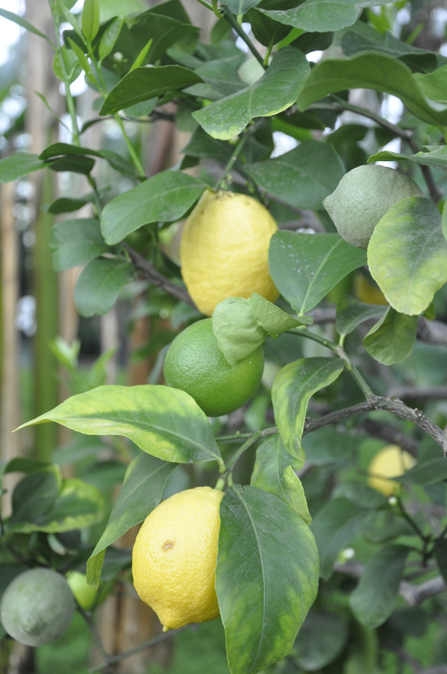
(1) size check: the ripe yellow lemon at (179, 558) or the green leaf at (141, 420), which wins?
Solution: The green leaf.
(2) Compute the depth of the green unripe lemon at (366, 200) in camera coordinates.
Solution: 43.2 cm.
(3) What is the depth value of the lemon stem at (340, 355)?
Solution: 48.3 cm.
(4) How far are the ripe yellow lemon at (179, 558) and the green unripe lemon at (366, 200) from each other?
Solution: 22.1 cm.
